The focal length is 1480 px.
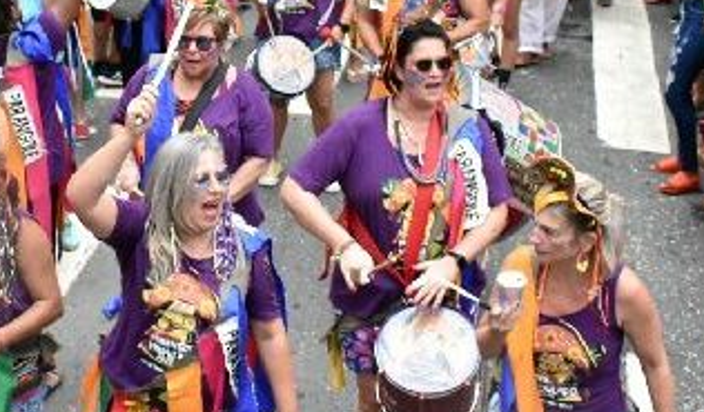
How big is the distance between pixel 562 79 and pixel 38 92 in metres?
5.14

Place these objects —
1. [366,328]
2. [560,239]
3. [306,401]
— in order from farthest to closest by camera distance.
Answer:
[306,401] > [366,328] > [560,239]

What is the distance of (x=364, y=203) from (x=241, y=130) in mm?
834

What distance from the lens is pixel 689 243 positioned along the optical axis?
7.96 metres

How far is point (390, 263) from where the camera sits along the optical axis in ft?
16.2

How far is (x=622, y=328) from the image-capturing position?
4.29 meters

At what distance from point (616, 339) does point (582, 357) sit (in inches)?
4.4

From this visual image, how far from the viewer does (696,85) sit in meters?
9.07

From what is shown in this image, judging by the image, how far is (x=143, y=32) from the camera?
8.10 m

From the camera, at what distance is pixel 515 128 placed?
561cm

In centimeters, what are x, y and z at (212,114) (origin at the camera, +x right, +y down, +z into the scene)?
(-52, -34, 556)

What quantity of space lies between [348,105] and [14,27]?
3.85 metres

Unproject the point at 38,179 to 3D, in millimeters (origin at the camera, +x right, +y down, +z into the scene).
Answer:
(-1281, -109, 5977)

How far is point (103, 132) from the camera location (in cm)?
896

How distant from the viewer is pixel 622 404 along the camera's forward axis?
14.4 feet

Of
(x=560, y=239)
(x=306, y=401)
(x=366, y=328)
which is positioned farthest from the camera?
(x=306, y=401)

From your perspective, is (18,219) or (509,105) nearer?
(18,219)

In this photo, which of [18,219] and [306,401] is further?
[306,401]

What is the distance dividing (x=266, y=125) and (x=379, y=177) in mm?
895

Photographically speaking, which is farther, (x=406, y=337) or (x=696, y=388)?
(x=696, y=388)

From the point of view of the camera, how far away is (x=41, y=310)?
4389 millimetres

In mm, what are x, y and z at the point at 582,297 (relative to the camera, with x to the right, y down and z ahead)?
(644, 257, 4280)

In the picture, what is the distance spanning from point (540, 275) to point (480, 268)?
0.84 metres
